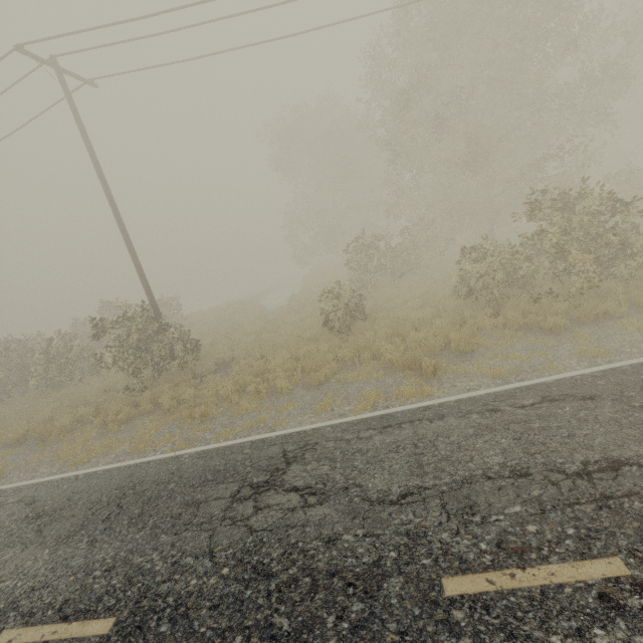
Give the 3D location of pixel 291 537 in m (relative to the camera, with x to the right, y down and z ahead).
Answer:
(-0.42, 3.03, 4.52)

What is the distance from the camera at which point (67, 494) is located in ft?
23.6

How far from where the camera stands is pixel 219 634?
359cm

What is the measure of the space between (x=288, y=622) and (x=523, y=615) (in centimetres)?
237

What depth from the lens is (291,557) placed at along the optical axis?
4230 mm

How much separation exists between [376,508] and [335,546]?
0.76 metres

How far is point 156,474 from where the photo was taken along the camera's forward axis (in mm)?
7004

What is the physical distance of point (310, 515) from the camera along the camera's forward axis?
4773 mm

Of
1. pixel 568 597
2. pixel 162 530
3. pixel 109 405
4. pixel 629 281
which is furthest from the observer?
pixel 109 405

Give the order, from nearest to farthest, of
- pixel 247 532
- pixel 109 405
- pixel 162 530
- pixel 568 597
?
pixel 568 597 < pixel 247 532 < pixel 162 530 < pixel 109 405

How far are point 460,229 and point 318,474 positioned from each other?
2030cm

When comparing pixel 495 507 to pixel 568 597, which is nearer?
pixel 568 597

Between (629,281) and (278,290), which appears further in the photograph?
(278,290)

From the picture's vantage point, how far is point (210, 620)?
148 inches

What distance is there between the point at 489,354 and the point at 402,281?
9.92 m

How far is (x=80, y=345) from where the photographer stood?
56.5ft

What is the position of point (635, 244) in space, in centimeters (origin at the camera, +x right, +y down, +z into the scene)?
(854, -209, 875)

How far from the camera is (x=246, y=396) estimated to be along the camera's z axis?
31.6ft

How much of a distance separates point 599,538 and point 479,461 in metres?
1.55

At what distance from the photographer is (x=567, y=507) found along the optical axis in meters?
3.85

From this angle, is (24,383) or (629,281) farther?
(24,383)

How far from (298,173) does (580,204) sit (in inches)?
1142
